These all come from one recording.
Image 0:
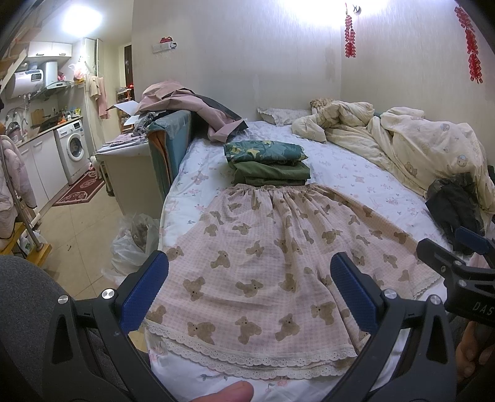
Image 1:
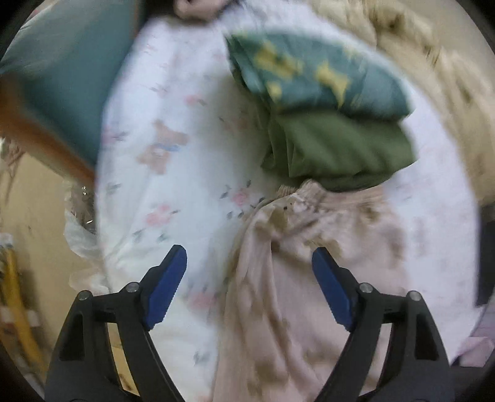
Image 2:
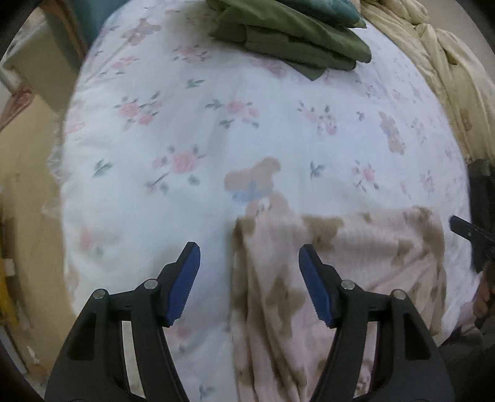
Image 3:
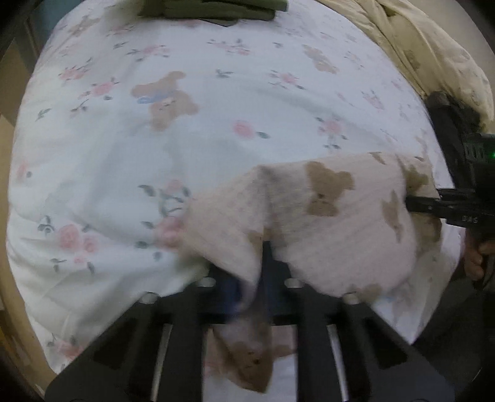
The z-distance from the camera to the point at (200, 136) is 14.8 centimetres.
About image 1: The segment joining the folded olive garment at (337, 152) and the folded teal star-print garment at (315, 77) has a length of 7.2 centimetres.
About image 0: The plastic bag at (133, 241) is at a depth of 78.4 centimetres.
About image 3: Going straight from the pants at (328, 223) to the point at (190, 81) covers 18.3 centimetres.
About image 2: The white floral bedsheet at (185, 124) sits 15.4 centimetres from the camera.
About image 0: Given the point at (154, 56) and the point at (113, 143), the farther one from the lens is the point at (154, 56).
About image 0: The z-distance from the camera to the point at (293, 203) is 50.0 centimetres.
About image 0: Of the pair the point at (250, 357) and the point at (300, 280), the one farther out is the point at (300, 280).
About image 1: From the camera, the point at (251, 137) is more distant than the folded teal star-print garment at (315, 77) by 6.2 centimetres.
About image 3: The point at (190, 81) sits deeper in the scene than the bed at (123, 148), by 3.7 centimetres.
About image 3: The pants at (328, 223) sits 13.0 centimetres from the camera.
